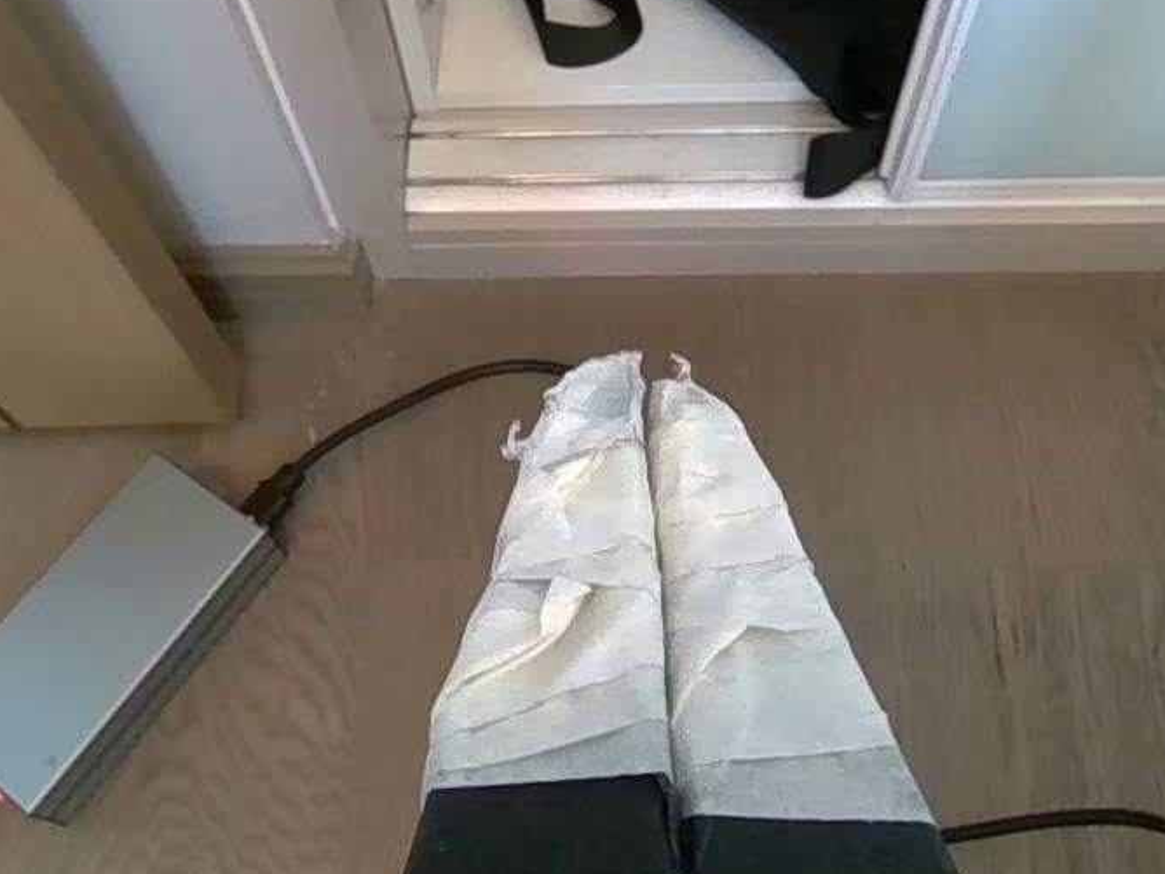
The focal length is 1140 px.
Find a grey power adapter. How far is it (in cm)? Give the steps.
Location: (54, 698)
Edges: (37, 580), (172, 693)
Size in pixels = sqrt((172 - 37)^2 + (693 - 580)^2) = 176 px
Real size ≈ 11.5 cm
Distance from the camera = focal length * real size / size in pixels = 1140 * 11.5 / 176 = 74.5 cm
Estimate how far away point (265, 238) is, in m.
0.798
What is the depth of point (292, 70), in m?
0.657
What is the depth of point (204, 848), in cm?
71.0
